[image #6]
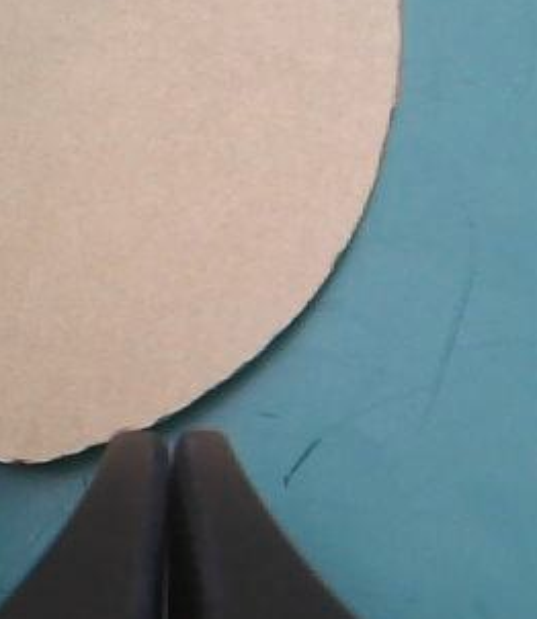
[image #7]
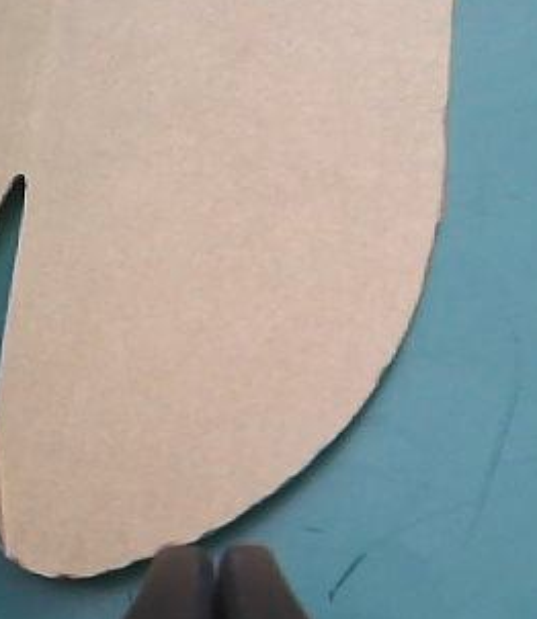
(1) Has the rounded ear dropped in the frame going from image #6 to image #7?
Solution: yes
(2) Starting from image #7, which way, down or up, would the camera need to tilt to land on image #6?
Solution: down
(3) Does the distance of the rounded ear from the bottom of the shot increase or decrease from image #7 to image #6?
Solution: increase
